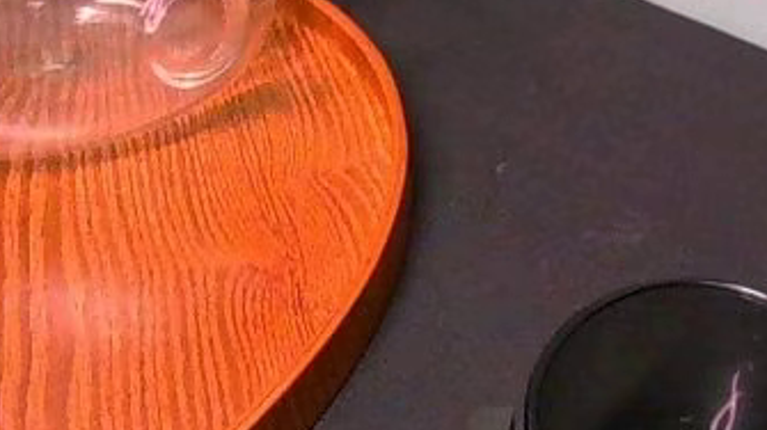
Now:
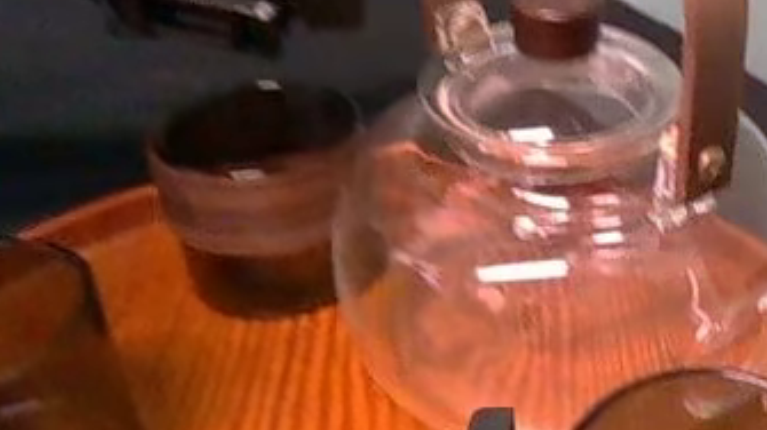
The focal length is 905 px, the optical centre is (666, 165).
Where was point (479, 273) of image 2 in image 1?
out of view
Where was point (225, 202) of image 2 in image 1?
out of view
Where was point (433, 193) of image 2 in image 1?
out of view
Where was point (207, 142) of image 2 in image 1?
out of view
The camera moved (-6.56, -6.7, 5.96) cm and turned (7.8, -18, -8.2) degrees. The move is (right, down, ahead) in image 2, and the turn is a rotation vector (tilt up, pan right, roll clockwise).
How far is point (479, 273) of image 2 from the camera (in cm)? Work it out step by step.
In image 1: out of view, so can't triangulate
Depth by eye ~ 24.1 cm
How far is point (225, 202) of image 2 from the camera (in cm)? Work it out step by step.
In image 1: out of view, so can't triangulate
Depth by eye ~ 28.6 cm
